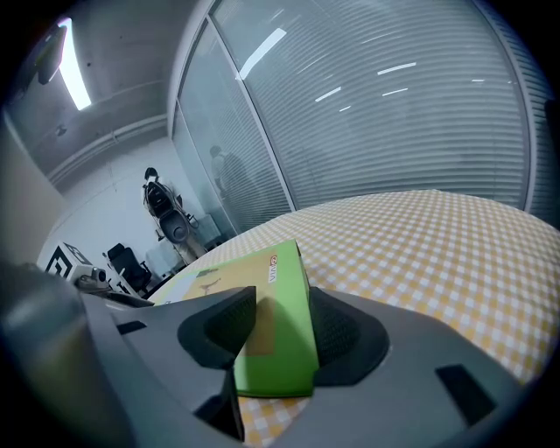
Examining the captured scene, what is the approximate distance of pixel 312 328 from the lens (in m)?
0.074

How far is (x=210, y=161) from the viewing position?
46.12 inches

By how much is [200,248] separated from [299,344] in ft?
6.701

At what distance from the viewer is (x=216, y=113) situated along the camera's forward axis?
0.765m

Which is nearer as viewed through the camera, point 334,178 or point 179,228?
point 334,178

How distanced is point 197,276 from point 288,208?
0.693 meters

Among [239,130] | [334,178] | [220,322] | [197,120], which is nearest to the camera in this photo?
[220,322]

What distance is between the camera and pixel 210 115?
815 mm

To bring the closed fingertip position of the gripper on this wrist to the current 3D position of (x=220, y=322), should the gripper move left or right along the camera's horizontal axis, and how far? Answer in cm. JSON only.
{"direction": "left", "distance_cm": 2.6}

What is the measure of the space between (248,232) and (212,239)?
1934 mm

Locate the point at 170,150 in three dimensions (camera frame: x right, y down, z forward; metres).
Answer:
(-2.035, -1.337, 1.844)

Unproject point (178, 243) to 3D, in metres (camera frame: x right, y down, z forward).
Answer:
(-1.319, 0.265, 1.451)

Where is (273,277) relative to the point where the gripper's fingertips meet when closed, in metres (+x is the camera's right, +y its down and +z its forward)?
(0.000, -0.002, 0.013)

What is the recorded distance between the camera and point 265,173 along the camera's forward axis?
0.785 metres

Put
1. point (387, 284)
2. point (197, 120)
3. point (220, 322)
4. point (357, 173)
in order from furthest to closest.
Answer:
point (197, 120) → point (357, 173) → point (387, 284) → point (220, 322)

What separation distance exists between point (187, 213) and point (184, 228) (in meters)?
0.809

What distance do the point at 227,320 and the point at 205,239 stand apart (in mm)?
2314

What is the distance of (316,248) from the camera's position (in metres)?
0.247

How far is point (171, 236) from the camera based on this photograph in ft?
4.544

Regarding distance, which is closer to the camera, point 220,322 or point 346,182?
point 220,322

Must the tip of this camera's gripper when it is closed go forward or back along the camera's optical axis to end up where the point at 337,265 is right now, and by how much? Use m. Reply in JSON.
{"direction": "forward", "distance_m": 0.079}

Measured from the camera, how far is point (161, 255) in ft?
5.092

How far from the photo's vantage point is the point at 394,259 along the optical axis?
0.145 meters

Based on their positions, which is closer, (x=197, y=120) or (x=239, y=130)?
(x=239, y=130)

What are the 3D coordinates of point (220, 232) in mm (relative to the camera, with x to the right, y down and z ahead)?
(-1046, 159, 2177)

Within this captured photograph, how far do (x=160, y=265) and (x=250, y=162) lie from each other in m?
2.056

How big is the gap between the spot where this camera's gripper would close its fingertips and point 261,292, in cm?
1.5
